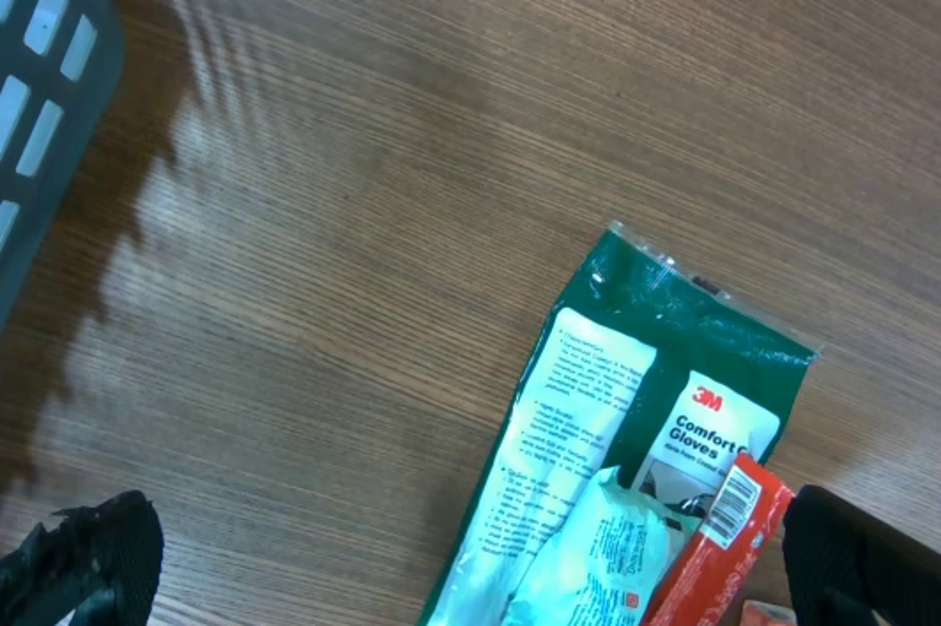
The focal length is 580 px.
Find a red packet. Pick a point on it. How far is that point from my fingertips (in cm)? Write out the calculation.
Where the fingertips would meet: pixel (480, 522), depth ≈ 9.5 cm
Red packet: pixel (699, 589), depth ≈ 23.7 cm
Forward = object depth − fingertip depth = 23.7 − 9.5 = 14.2 cm
Right of the fingertips ≈ 8.9 cm
Down from the fingertips ≈ 7.8 cm
Distance = √(forward² + right² + down²) = √(14.2² + 8.9² + 7.8²) = 18.5 cm
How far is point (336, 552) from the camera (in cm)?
26.4
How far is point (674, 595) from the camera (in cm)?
23.5
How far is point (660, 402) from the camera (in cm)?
27.2
